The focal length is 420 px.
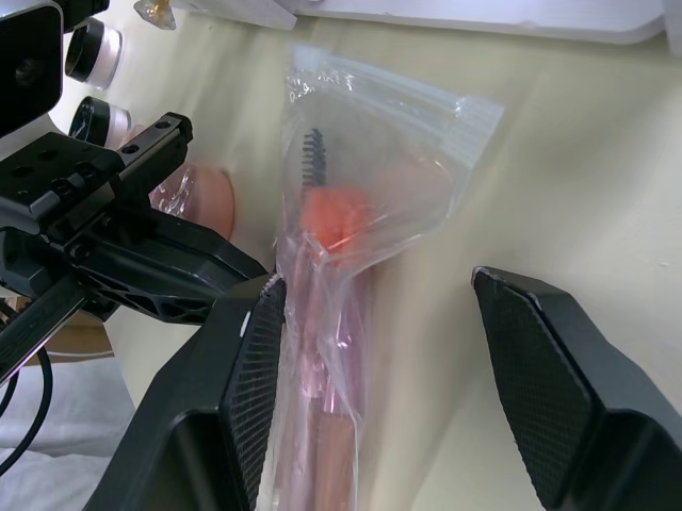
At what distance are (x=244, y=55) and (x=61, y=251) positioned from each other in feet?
0.42

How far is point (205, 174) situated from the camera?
7.53 inches

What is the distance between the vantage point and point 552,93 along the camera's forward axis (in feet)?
0.31

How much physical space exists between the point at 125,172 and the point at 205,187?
1.92 inches

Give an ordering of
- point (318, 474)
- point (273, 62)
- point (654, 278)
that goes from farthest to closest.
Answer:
1. point (273, 62)
2. point (318, 474)
3. point (654, 278)

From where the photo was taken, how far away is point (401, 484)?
10.5 cm

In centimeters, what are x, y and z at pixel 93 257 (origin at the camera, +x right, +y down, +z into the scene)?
(-7.7, 0.2, 12.9)

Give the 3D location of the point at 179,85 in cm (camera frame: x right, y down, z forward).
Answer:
(-9.5, -9.8, 24.6)

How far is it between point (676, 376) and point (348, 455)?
0.253 ft

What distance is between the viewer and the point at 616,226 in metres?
0.08

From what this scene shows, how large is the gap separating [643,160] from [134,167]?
0.476ft

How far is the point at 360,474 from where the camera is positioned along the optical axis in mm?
112

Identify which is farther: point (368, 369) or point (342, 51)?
point (342, 51)

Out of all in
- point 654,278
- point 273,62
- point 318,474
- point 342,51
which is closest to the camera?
point 654,278

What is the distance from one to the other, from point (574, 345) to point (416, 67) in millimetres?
88

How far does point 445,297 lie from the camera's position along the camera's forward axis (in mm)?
105

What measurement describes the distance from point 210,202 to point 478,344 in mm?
132

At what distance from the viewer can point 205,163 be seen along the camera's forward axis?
209mm

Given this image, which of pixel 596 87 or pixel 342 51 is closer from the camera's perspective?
pixel 596 87

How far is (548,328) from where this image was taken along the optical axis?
2.75 inches

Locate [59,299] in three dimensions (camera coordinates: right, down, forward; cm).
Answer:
(-9.0, 1.6, 13.2)

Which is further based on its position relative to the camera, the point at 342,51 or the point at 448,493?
the point at 342,51

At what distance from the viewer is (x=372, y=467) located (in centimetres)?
11.0
